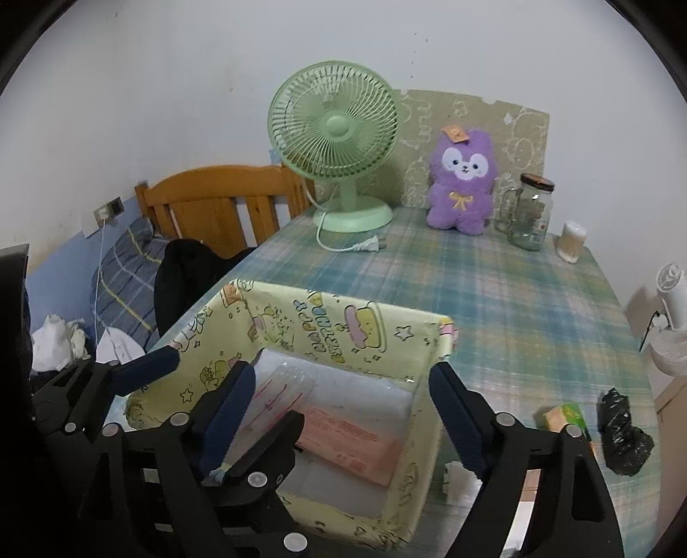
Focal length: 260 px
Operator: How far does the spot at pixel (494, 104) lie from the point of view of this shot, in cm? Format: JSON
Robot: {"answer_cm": 37}
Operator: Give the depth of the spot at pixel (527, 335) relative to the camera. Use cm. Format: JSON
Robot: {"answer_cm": 27}
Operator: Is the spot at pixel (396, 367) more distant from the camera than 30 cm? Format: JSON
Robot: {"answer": false}
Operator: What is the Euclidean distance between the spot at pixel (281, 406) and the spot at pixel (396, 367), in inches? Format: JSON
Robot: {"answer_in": 4}
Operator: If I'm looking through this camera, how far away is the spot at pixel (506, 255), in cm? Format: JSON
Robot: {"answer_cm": 41}
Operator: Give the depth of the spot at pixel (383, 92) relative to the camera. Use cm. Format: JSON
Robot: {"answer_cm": 32}
